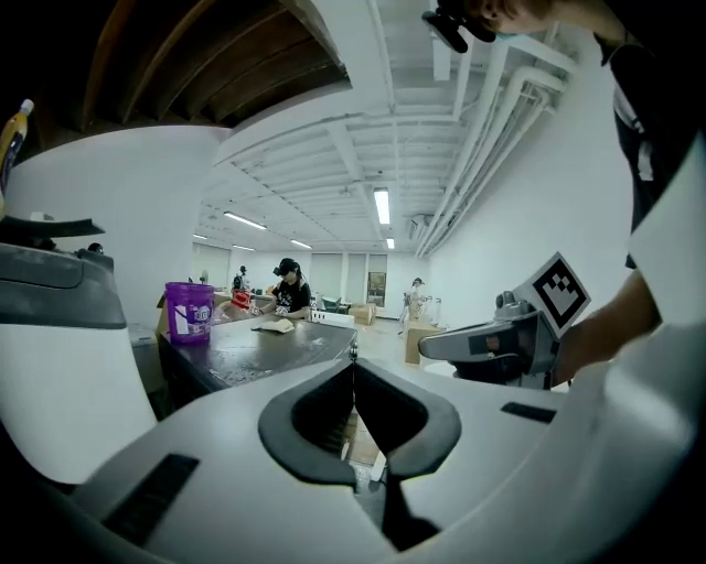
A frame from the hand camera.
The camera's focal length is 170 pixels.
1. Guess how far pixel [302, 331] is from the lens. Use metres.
0.660 m
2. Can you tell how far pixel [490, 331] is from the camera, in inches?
5.0 in
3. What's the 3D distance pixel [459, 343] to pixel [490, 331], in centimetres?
3.2 cm
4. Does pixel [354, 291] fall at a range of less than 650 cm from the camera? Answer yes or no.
yes
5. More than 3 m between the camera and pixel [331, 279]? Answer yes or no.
yes
